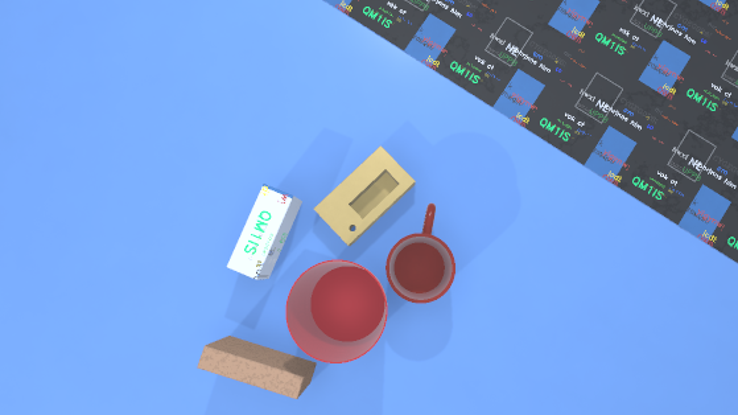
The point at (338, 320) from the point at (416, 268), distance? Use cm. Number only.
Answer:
11
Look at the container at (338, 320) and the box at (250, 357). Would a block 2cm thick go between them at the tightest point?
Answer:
Yes.
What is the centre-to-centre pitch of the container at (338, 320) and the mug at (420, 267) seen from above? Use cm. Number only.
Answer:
9
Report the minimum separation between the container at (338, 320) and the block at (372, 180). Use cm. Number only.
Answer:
2
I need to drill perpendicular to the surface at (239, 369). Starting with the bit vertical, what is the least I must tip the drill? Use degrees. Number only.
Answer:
0
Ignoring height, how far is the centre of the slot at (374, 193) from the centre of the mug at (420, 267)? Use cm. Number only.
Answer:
10
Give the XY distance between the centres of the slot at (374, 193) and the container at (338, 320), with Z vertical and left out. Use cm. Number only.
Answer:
13
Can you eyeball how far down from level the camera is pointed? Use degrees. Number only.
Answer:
83
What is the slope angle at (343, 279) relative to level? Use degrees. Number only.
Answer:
0
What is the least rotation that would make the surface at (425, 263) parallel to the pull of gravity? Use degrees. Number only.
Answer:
90
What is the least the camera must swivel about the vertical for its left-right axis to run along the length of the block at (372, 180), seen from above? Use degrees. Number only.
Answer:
43
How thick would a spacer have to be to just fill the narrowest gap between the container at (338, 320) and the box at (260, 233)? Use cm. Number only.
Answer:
5
